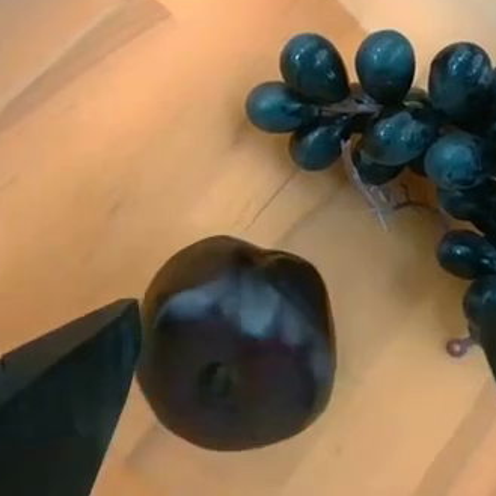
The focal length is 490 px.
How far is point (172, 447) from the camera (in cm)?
16.2
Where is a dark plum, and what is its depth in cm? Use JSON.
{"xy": [235, 344], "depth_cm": 12.0}
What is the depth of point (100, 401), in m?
0.087
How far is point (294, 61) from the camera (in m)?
0.144
